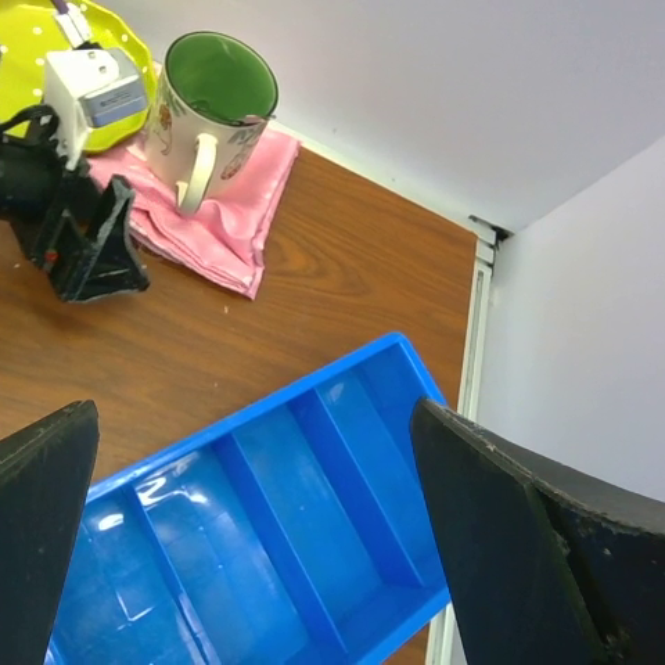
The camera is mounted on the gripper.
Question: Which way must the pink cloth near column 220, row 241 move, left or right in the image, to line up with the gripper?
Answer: right

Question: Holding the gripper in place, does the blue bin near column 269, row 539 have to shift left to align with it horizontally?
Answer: yes

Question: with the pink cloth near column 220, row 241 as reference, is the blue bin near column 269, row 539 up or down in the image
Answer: down

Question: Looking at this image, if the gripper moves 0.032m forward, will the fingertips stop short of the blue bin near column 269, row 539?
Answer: yes

